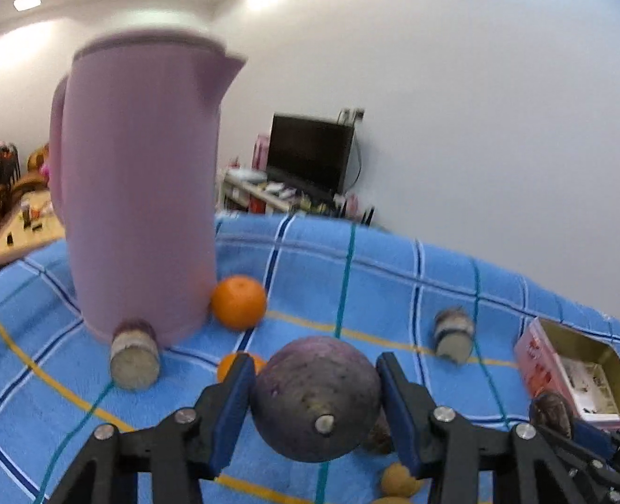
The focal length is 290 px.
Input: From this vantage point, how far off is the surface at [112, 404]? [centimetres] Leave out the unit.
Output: 13.6
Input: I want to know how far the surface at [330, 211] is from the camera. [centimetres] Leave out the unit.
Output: 161.0
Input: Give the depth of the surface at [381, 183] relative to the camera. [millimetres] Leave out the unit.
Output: 1613
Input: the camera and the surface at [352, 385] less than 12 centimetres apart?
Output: Yes
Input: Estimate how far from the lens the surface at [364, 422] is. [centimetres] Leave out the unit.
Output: 8.7
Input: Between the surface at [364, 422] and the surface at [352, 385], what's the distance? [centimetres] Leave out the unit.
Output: 1.6
